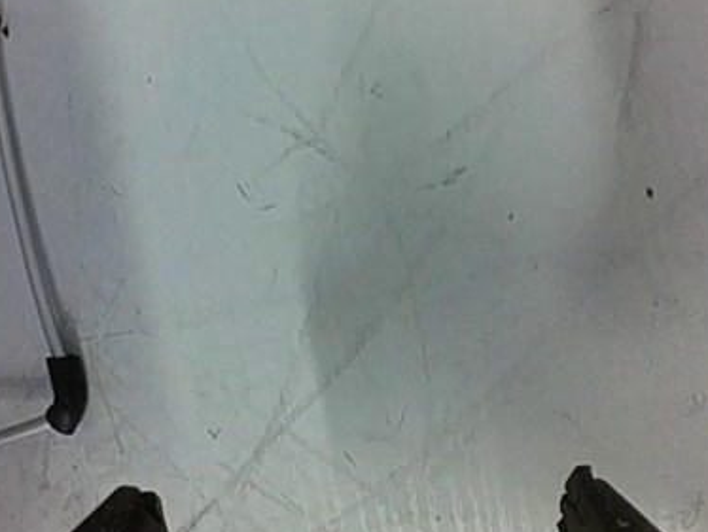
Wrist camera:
proximity winner pixel (67,192) vs pixel (230,46)	Pixel (230,46).
pixel (549,407) or pixel (211,260) in front	Pixel (549,407).
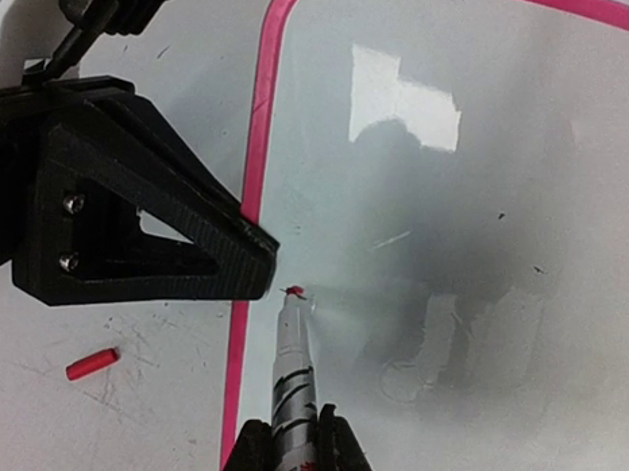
proximity winner pixel (53,197) vs pixel (223,172)	Pixel (53,197).
pixel (243,42) or pixel (18,338) in front	Pixel (18,338).
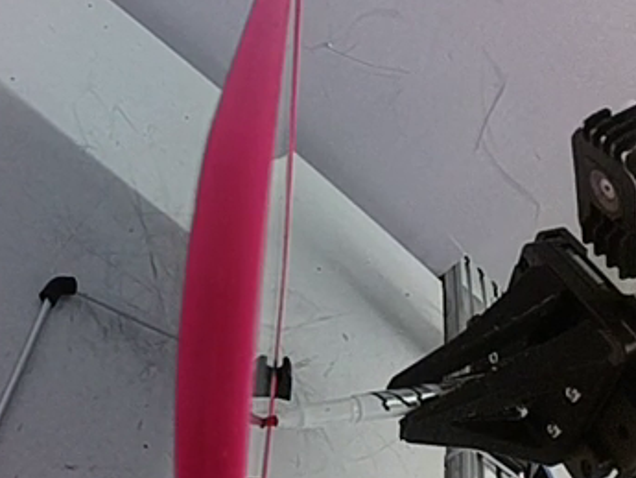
proximity winner pixel (321,471) vs pixel (456,220)	Pixel (321,471).
pixel (21,405) or pixel (67,30) in front	Pixel (21,405).
